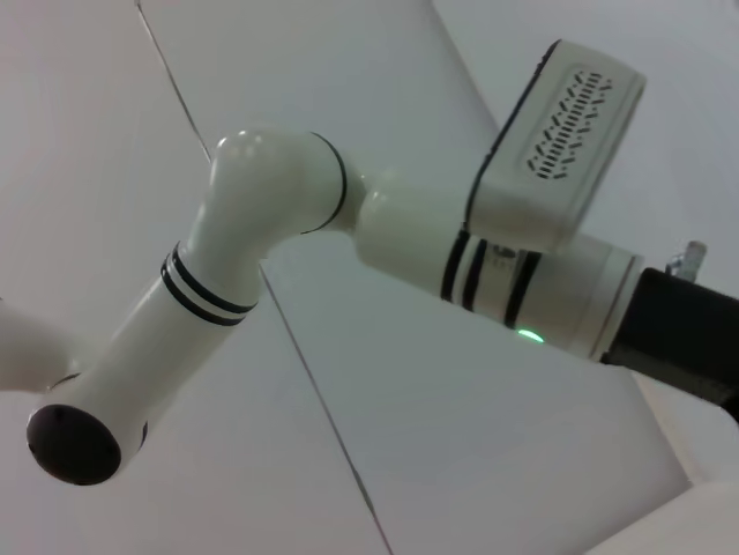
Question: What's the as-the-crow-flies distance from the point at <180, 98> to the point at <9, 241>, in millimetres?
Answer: I'd say 279 millimetres.

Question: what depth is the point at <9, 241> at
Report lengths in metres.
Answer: I'd estimate 0.867 metres.

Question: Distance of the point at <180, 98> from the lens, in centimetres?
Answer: It's roughly 93.6 centimetres from the lens.

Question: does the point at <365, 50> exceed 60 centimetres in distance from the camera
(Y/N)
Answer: Y

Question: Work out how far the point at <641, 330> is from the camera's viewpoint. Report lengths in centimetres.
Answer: Maybe 33.9 centimetres.

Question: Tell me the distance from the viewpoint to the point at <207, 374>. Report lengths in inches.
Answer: Looks like 33.7 inches.

